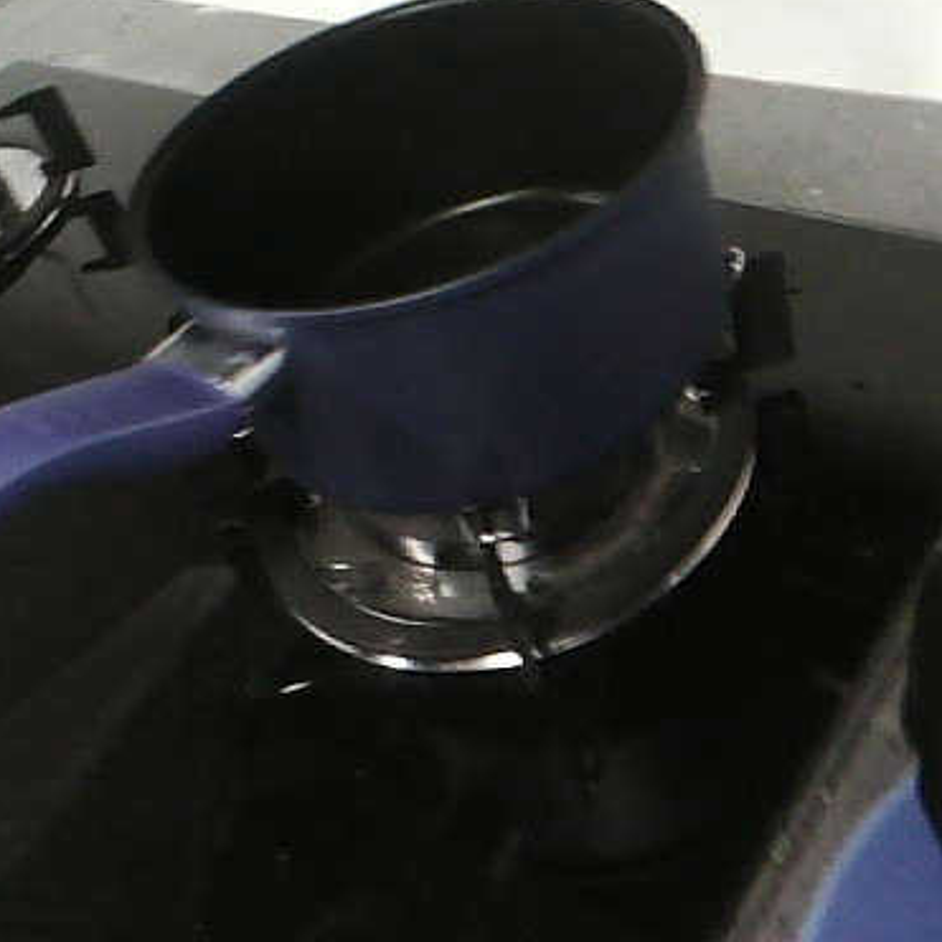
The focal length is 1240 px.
- Tool tip up/down in camera frame to the light blue bowl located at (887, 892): down
- fingertip plane to the light blue bowl (cm): 9.8
- the light blue bowl lateral side relative to the gripper: right
